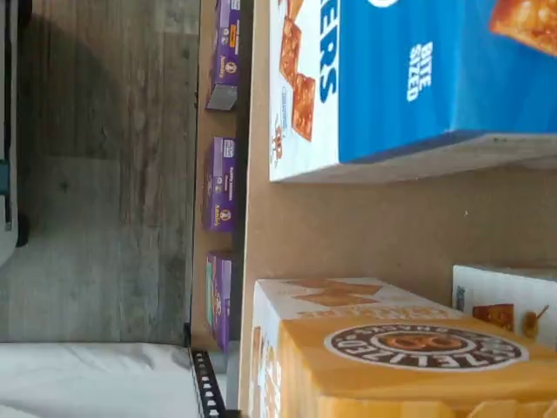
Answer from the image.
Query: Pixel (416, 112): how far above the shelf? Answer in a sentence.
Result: Pixel (416, 112) is 194mm above the shelf.
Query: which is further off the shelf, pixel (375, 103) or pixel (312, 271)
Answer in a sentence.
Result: Of pixel (375, 103) and pixel (312, 271), pixel (375, 103) is higher.
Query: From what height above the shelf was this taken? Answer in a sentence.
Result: The lens's height over the shelf is 315mm.
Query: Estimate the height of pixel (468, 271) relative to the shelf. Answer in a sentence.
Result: Pixel (468, 271) is 18mm above the shelf.
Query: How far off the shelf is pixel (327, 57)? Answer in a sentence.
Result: Pixel (327, 57) is 120mm above the shelf.
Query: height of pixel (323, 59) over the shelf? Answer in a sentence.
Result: Pixel (323, 59) is 115mm above the shelf.
